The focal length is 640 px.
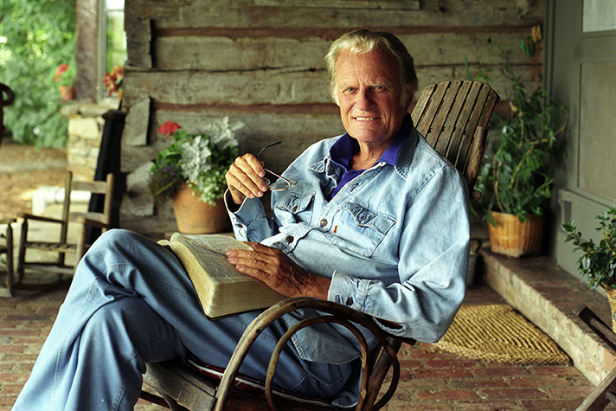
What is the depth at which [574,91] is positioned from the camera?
3.88m

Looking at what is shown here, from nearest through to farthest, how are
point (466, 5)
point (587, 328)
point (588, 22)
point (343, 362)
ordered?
point (343, 362)
point (587, 328)
point (588, 22)
point (466, 5)

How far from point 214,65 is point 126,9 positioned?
28.0 inches

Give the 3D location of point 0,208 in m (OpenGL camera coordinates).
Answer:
(-3.33, -0.04, -6.97)

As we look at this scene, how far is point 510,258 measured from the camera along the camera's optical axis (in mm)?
4234

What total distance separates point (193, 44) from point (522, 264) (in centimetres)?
270

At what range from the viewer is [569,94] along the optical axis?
3.96 metres

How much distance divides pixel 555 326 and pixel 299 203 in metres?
1.79

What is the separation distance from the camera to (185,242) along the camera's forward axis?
178cm

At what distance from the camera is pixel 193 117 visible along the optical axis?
4688mm

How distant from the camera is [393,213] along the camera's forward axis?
1874 mm

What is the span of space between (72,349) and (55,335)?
0.06 meters

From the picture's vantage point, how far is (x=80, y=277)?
1698mm

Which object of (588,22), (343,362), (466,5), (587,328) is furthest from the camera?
(466,5)

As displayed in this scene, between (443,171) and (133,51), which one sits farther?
(133,51)

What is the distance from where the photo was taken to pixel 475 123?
7.45 ft

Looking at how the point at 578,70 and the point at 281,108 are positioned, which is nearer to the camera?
the point at 578,70

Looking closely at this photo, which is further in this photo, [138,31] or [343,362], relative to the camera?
[138,31]

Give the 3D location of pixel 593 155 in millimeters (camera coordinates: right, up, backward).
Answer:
(1602, 281, -3613)

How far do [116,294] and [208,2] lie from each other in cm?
331

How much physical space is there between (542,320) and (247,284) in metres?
2.31

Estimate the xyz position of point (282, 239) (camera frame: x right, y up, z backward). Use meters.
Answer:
(-0.08, -0.11, -2.02)

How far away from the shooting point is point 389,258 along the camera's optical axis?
1.85 m
